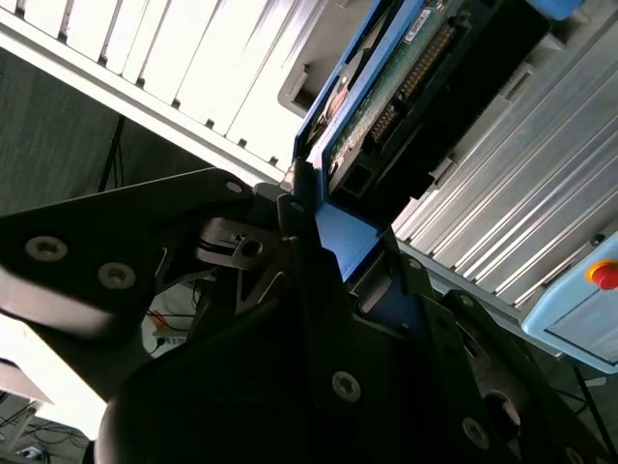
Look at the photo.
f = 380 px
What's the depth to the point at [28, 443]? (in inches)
82.8 in or so.

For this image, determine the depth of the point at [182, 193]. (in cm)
It's 9.8 cm away.

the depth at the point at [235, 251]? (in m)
0.107 m, roughly.

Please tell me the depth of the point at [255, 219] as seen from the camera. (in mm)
The depth is 112 mm.

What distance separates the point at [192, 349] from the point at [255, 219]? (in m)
Roughly 0.052 m in a straight line.

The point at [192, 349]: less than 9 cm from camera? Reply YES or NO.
YES

